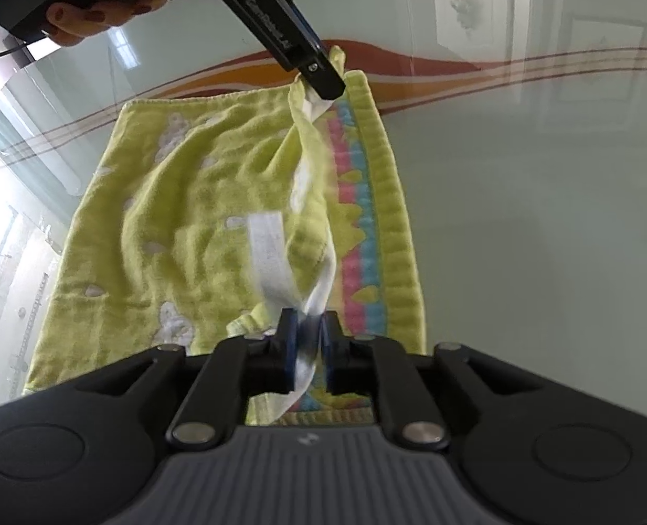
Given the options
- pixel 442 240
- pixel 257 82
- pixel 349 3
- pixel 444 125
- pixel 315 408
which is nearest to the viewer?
pixel 315 408

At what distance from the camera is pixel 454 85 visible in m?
0.267

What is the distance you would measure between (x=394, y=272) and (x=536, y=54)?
255 mm

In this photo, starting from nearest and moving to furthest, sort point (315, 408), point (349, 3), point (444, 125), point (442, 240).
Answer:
point (315, 408) → point (442, 240) → point (444, 125) → point (349, 3)

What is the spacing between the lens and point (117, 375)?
72 millimetres

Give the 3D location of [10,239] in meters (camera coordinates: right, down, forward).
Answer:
(-0.301, -0.014, 0.287)

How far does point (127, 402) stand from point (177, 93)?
1.158 feet

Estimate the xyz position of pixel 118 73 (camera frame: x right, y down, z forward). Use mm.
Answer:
(-262, -237, 405)

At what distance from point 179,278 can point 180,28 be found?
0.412 m

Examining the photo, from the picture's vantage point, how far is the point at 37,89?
47.5 centimetres

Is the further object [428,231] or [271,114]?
[271,114]

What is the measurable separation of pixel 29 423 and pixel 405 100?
0.940 ft

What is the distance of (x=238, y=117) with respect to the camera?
275 mm

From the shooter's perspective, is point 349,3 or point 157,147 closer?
point 157,147

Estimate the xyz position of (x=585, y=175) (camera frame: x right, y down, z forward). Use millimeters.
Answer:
(169, -51, 205)

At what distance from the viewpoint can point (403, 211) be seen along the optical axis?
210 mm

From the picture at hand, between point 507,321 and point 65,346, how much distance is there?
0.239 m

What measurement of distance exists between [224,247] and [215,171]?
0.064 meters

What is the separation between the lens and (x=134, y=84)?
1.231 ft

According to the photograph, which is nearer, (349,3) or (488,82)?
(488,82)

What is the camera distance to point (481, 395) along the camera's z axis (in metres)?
0.067

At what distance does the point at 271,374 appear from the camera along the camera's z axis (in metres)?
0.092

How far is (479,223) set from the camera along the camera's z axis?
20.6 centimetres
